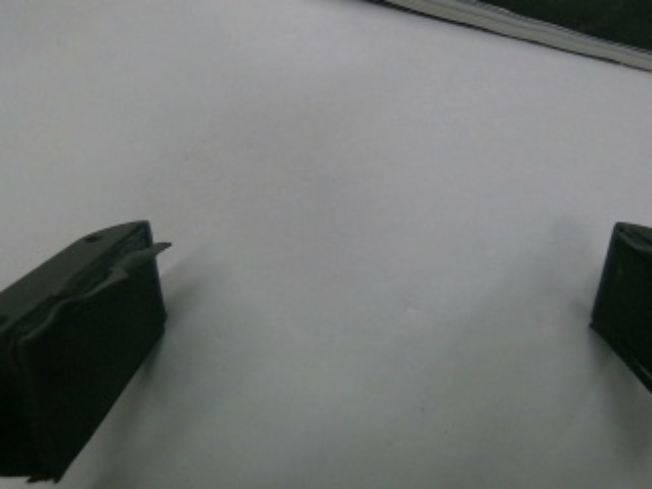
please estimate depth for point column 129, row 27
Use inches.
5.2 inches
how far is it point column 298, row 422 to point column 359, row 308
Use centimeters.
2.7 centimeters
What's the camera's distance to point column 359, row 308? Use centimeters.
9.7 centimeters
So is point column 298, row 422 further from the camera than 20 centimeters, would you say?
no
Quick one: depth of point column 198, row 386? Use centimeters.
9.2 centimeters
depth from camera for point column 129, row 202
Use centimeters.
10.9 centimeters
